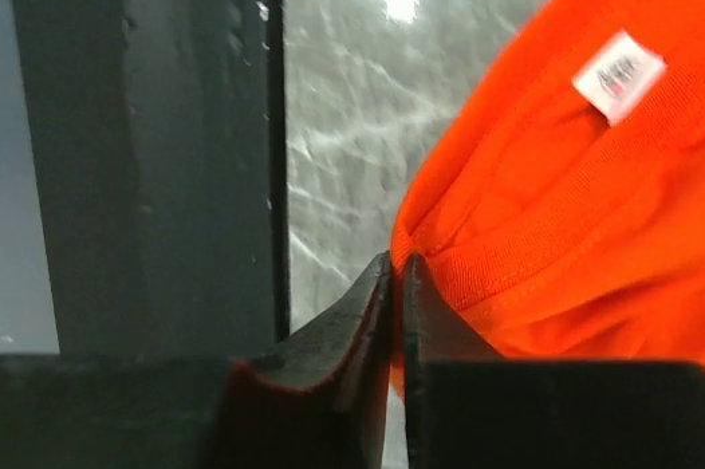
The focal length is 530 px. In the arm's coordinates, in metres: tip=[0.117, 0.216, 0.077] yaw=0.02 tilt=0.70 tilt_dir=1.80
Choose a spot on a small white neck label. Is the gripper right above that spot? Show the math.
Small white neck label: pixel (617, 77)
Going straight down, the gripper lands at: (421, 235)
Offset right in the image ≈ 0.065 m
Offset up in the image ≈ 0.055 m
Image right, in the arm's axes = (cos(yaw), sin(yaw)) = (cos(0.02), sin(0.02)) = (1.000, 0.020)
Image up, in the arm's axes = (-sin(yaw), cos(yaw)) = (-0.020, 1.000)
Move = offset right × image right + offset up × image up = 0.065 × (1.000, 0.020) + 0.055 × (-0.020, 1.000) = (0.064, 0.056) m
Goal = tip + move = (0.117, 0.216) + (0.064, 0.056) = (0.181, 0.272) m
Distance to move = √(0.064² + 0.056²) = 0.085 m
Lined up (within 0.02 m)? 0.085 ≥ 0.02, so no
